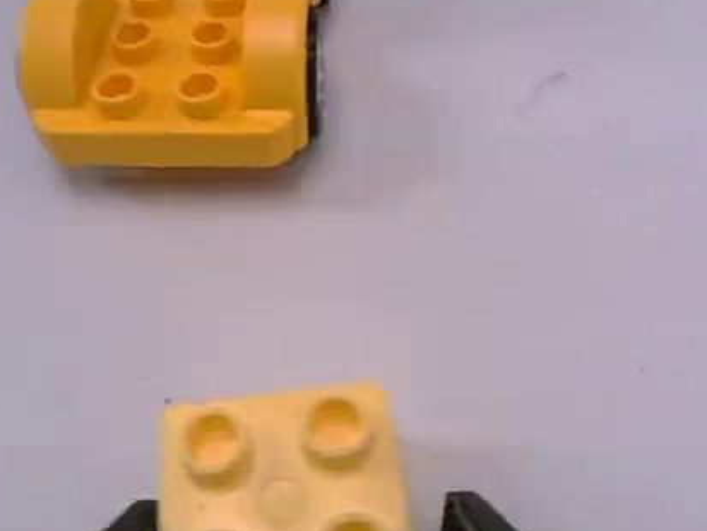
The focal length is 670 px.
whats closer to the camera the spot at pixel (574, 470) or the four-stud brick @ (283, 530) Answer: Pretty sure it's the four-stud brick @ (283, 530).
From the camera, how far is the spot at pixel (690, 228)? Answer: About 13.7 centimetres from the camera.
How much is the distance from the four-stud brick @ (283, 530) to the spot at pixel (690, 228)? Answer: Approximately 10.1 centimetres.
